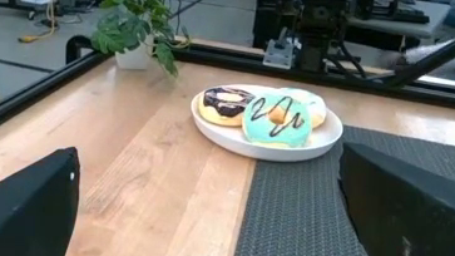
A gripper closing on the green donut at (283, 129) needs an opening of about 7.9 centimeters.
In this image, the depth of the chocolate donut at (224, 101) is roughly 54.0 centimeters.
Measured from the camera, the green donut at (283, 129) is 47.6 centimeters away.
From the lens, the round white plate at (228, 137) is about 47.1 centimeters away.
